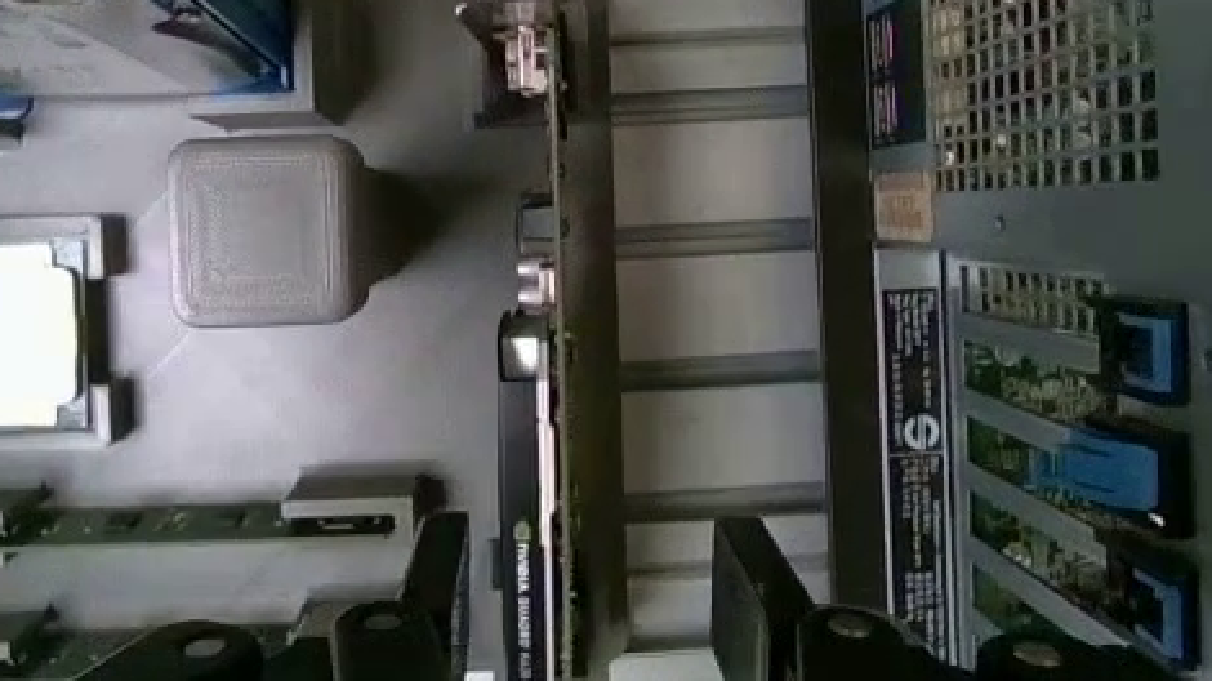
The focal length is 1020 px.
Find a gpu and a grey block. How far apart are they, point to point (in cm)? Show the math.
Gpu: at (563, 362), depth ≈ 21.7 cm
Grey block: at (266, 230), depth ≈ 15.2 cm
Offset across the image ≈ 5.5 cm
Depth offset = 21.7 − 15.2 = 6.5 cm
Straight-line distance = √(offset across the image² + depth offset²) = √(5.5² + 6.5²) = 8.5 cm
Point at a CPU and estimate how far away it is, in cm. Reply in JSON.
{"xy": [6, 339], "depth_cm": 27.4}
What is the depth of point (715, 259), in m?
0.299
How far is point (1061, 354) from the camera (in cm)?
19.9
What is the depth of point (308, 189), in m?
0.153
